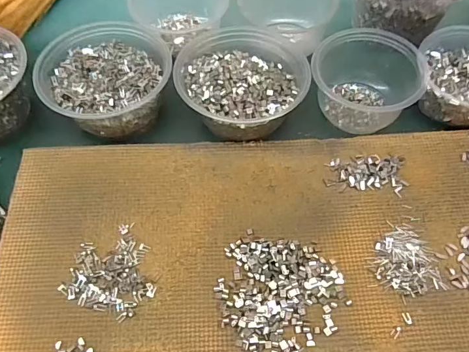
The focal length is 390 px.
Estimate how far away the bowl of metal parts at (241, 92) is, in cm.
42.9
